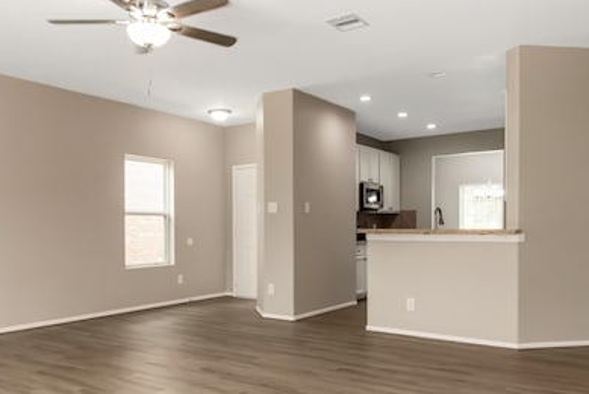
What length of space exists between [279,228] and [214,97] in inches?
70.4

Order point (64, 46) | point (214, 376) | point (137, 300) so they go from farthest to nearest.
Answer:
point (137, 300) > point (64, 46) > point (214, 376)

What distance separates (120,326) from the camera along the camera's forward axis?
5.74 m

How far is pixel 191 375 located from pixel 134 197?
12.6 ft

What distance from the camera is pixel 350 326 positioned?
5.89 metres

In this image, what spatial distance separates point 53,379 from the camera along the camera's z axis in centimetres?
365

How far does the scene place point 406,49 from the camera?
16.9 ft

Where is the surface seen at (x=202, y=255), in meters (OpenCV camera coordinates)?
(-1.40, 0.88, 8.03)

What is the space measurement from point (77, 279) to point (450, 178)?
6520 mm

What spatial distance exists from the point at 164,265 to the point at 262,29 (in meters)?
4.03

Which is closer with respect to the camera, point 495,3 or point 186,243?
point 495,3

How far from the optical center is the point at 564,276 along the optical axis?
16.7 ft

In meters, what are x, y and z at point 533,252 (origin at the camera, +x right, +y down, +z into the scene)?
(2.10, 0.50, 5.03)

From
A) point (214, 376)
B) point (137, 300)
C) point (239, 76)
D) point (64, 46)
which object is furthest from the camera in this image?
point (137, 300)

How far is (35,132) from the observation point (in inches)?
228

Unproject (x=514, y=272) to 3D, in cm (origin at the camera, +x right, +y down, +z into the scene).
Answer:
(193, 68, 500)

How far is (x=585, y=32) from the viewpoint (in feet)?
16.0

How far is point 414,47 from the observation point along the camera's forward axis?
5.11 meters

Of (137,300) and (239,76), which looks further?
(137,300)

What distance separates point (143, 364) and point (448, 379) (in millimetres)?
2302

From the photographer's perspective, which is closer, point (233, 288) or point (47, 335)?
point (47, 335)

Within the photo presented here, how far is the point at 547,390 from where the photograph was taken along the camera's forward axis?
3664 millimetres

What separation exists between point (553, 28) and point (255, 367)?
3602 mm
